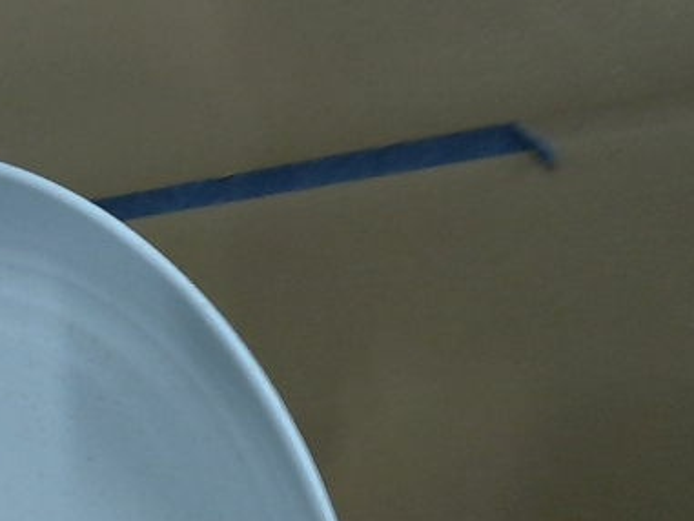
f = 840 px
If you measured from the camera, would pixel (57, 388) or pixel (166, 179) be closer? Pixel (57, 388).
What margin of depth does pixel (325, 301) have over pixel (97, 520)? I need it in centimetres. About 10.8 centimeters.
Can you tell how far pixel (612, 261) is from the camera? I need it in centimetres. About 26.3 centimeters.
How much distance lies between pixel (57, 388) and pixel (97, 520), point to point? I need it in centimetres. About 3.0 centimeters.
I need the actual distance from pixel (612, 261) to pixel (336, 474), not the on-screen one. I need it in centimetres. About 11.4 centimeters.
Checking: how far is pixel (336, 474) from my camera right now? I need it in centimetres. About 28.6 centimeters.
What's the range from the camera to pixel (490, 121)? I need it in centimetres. About 27.4 centimeters.
